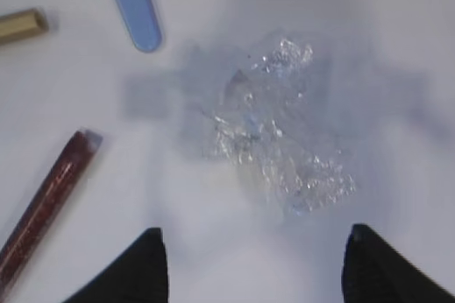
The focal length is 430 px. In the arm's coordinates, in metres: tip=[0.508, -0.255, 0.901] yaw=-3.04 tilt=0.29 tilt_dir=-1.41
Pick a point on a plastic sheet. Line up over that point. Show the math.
Plastic sheet: pixel (270, 138)
Where the gripper would land: (252, 165)
Error right in the picture ~ 0.009 m
Error up in the picture ~ 0.014 m
Picture right, in the arm's axes = (cos(yaw), sin(yaw)) = (cos(-3.04), sin(-3.04)) = (-0.995, -0.101)
Picture up, in the arm's axes = (-sin(yaw), cos(yaw)) = (0.101, -0.995)
Move = error right * picture right + error up * picture up = 0.009 * (-0.995, -0.101) + 0.014 * (0.101, -0.995) = (-0.008, -0.015) m
Target = tip + move = (0.508, -0.255) + (-0.008, -0.015) = (0.500, -0.270) m
Length of the move = sqrt((-0.008)**2 + (-0.015)**2) = 0.017 m
Already lined up (within 0.02 m)? 0.017 < 0.02, so yes
